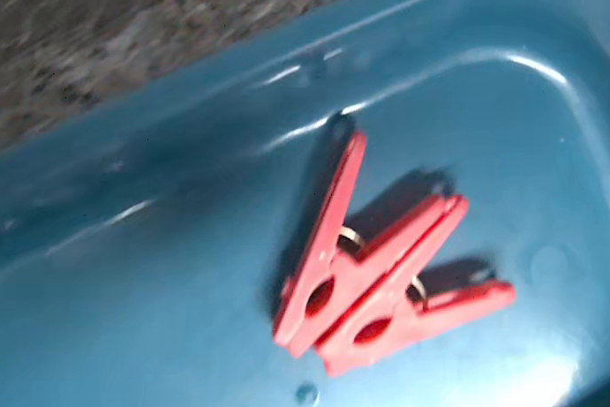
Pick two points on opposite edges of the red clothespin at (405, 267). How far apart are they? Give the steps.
Real size ~ 4.9 cm
Opposite edges: (354, 367), (443, 196)
Size in the image = sqrt((443 - 354)**2 + (367 - 196)**2) = 193 px
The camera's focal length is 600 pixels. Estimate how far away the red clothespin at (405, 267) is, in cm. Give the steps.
Depth = focal length * real size / size in the image = 600 * 4.9 / 193 = 15.2 cm
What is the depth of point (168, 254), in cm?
16.1
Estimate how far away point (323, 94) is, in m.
0.162
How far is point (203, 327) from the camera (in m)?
0.163
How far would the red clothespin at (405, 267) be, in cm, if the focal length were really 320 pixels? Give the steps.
Depth = focal length * real size / size in the image = 320 * 4.9 / 193 = 8.1 cm
